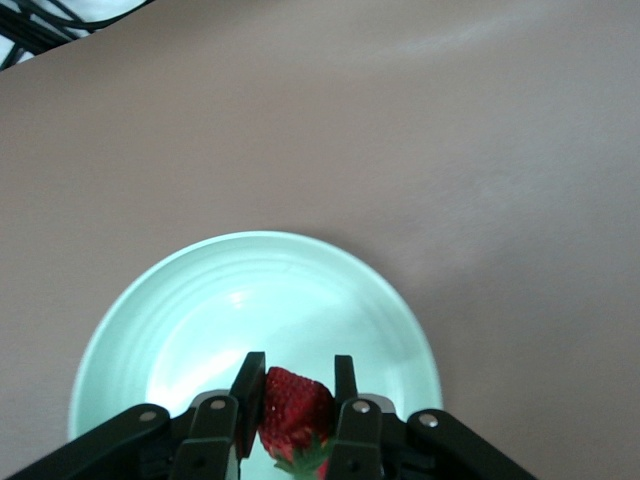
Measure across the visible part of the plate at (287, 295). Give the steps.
Physical span ≈ 17.8 cm
Opposite edges: (91, 339), (415, 320)
Apparent span = √((415 - 91)² + (339 - 320)²) = 325 px
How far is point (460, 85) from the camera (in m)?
0.271
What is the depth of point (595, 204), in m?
0.260
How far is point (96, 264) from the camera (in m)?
0.244
